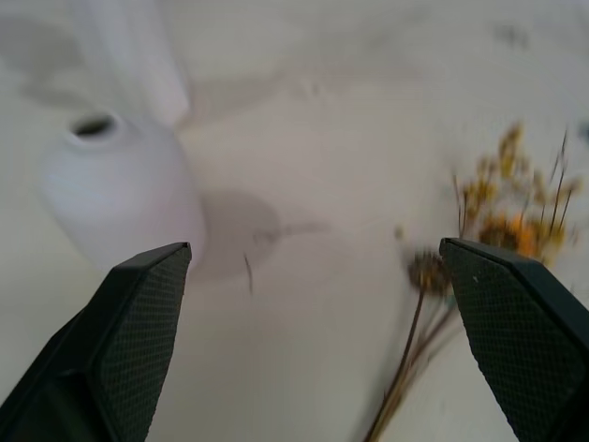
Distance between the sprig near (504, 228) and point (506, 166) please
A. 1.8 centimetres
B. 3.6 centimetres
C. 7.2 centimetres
C
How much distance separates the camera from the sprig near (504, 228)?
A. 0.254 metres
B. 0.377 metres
A
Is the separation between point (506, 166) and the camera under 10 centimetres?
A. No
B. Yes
A
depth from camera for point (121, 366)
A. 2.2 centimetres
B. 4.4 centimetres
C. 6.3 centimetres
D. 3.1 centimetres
C
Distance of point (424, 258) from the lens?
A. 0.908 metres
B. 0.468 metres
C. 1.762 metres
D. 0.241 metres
D
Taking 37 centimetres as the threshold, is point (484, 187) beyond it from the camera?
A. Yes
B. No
B
